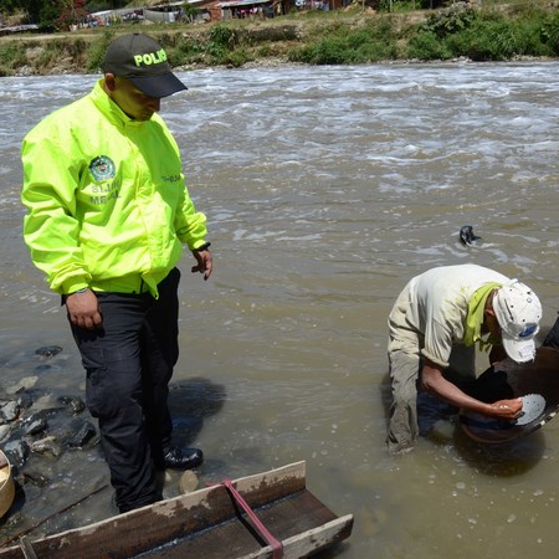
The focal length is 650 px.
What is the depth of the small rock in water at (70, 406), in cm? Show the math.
Edge pixels: (58, 401), (85, 406)
Physical span ≈ 18.9 cm
Span in pixels = √((85 - 58)² + (406 - 401)²) = 27 px
Depth = focal length · physical span / span in pixels = 650 · 18.9 / 27 = 455.0 cm
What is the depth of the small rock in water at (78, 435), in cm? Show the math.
Edge pixels: (66, 446), (92, 422)
Physical span ≈ 22.7 cm
Span in pixels = √((92 - 66)² + (446 - 422)²) = 35 px
Depth = focal length · physical span / span in pixels = 650 · 22.7 / 35 = 421.6 cm
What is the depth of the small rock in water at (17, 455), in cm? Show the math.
Edge pixels: (7, 441), (22, 466)
Physical span ≈ 17.7 cm
Span in pixels = √((22 - 7)² + (466 - 441)²) = 29 px
Depth = focal length · physical span / span in pixels = 650 · 17.7 / 29 = 396.7 cm
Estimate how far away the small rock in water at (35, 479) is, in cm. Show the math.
Edge pixels: (21, 472), (49, 482)
Physical span ≈ 17.7 cm
Span in pixels = √((49 - 21)² + (482 - 472)²) = 30 px
Depth = focal length · physical span / span in pixels = 650 · 17.7 / 30 = 383.5 cm
